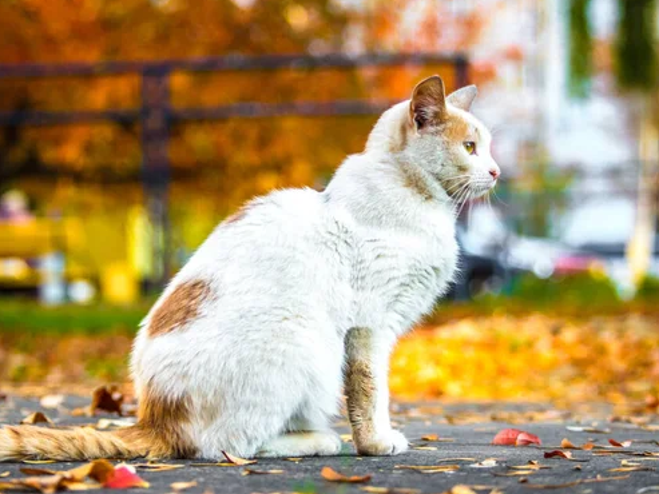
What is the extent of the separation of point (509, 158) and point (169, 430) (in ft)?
107

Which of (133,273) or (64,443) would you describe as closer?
(64,443)

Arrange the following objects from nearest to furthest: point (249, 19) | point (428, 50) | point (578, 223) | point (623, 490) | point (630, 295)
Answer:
point (623, 490) < point (630, 295) < point (249, 19) < point (428, 50) < point (578, 223)

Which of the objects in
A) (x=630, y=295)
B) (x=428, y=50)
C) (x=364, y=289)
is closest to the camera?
(x=364, y=289)

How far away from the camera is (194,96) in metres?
17.8

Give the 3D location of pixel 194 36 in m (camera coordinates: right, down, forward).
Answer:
(-2.40, -3.74, 18.53)

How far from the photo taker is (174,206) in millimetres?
23575

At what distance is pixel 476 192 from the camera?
4287mm

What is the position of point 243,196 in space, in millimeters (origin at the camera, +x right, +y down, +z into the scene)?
(-1476, -865, 18032)

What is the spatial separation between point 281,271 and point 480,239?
19.0 metres

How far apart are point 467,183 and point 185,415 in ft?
4.74

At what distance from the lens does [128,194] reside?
19900 millimetres

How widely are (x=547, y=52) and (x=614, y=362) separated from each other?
782 inches

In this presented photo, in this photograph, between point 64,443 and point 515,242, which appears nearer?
point 64,443

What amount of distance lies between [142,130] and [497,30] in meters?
14.5

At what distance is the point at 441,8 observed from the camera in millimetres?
25063

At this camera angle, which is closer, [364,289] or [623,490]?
[623,490]

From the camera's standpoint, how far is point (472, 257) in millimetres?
20481

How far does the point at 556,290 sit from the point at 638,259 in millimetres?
8108

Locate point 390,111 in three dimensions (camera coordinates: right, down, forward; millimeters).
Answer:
(256, -566, 4365)

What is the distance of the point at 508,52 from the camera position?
84.0ft

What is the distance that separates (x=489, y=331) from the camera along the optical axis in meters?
10.2

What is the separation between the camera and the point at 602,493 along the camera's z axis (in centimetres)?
326
